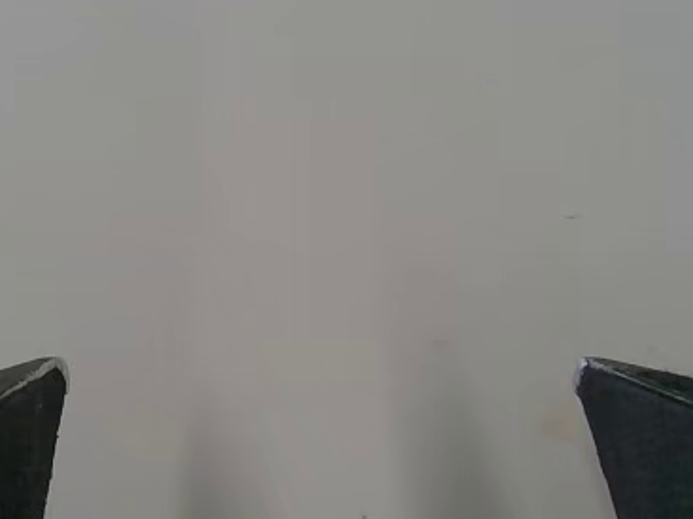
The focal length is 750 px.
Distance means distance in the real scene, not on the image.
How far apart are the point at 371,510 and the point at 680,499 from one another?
58 millimetres

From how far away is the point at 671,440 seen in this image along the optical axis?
83mm

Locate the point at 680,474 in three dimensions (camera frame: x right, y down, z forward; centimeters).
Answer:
(3.5, 2.3, 8.1)

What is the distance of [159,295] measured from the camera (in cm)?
14.7

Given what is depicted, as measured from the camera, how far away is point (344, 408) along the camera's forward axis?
0.435ft

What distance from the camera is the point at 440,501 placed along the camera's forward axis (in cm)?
12.4

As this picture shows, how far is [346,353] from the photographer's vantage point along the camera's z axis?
14.0cm

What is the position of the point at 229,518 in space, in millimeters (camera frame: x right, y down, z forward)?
(-20, 45, 125)

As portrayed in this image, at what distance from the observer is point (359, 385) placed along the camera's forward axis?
0.135m

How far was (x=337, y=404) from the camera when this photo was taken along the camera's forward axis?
0.133m

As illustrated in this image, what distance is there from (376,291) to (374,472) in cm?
3.5

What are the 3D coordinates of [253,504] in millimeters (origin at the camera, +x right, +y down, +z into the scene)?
(-16, 42, 126)

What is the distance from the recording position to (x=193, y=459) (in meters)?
0.131

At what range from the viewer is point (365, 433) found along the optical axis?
130 millimetres
